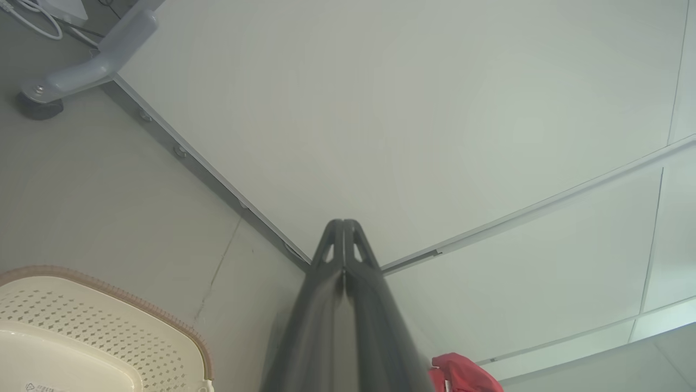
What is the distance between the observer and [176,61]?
543 millimetres

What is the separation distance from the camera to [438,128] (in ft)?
2.170

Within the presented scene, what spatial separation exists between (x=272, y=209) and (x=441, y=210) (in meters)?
0.526

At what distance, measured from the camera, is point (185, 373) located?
377 millimetres

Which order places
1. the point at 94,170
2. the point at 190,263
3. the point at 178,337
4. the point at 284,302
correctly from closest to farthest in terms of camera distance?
the point at 178,337 → the point at 94,170 → the point at 190,263 → the point at 284,302

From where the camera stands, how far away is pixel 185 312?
1.755 feet

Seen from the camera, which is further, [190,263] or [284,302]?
[284,302]

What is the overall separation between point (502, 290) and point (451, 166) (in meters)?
0.723

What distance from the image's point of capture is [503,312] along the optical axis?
4.051 feet

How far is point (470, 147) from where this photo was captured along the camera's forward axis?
0.697 meters

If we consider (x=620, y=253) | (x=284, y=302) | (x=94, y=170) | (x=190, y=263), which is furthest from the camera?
(x=620, y=253)

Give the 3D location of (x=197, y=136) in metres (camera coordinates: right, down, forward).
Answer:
(-0.371, -0.130, 0.655)

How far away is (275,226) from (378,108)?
0.490 meters

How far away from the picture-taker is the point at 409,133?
665mm

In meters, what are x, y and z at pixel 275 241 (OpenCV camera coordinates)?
(-0.247, 0.182, 0.922)

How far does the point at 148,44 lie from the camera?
52.1 centimetres

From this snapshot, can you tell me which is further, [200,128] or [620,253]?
[620,253]

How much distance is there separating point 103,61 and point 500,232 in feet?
3.797

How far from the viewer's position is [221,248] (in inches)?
27.55

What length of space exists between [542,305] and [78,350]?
1559mm

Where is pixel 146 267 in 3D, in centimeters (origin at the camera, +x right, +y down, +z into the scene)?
(-39.1, 15.4, 50.9)

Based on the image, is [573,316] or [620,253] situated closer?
[620,253]

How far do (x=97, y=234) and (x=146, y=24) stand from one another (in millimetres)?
404
